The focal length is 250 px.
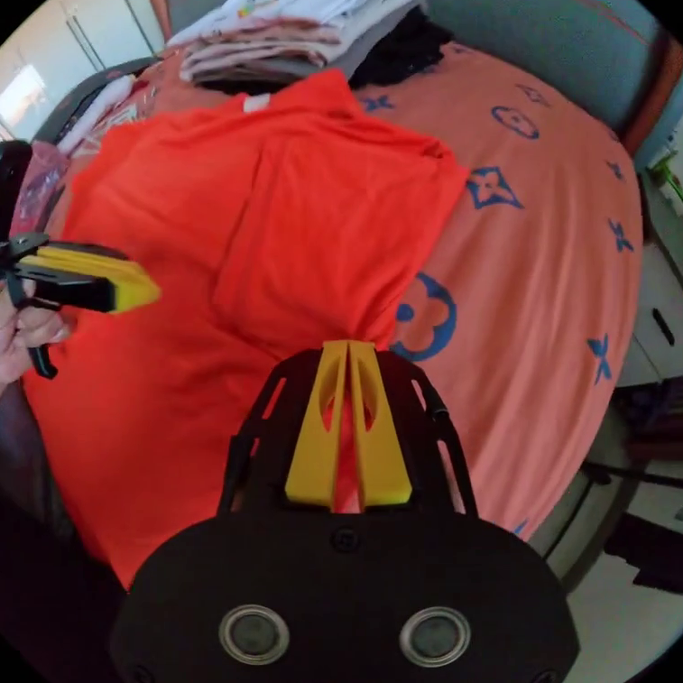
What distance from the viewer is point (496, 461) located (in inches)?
5.22

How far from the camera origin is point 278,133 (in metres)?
0.19

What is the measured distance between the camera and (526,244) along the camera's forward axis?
16.3 cm

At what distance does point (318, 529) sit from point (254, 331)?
138mm

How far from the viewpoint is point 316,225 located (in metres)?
0.17

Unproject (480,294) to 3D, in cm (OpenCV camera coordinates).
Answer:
(9.6, -3.2, 15.9)

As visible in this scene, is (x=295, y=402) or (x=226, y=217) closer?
(x=295, y=402)

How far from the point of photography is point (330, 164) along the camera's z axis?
18.4cm

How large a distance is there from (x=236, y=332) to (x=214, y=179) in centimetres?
16.0

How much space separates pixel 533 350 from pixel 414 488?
145mm

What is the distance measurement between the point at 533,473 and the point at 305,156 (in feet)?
0.99

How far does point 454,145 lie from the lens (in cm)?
19.4

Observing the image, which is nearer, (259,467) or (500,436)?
(259,467)

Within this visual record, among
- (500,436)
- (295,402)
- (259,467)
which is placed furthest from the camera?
(500,436)

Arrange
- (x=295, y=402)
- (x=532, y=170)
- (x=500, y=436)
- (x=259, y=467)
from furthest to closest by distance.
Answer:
(x=532, y=170) → (x=500, y=436) → (x=295, y=402) → (x=259, y=467)

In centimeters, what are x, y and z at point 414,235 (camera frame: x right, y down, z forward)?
(5.2, -7.5, 16.8)

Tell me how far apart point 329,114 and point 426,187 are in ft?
0.40

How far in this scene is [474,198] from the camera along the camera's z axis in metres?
0.18

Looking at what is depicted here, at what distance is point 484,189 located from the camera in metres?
0.18

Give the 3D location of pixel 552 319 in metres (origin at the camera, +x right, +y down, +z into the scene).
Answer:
(0.155, -0.016, 0.148)

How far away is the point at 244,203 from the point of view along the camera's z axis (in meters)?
0.19

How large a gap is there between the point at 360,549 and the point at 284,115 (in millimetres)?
308
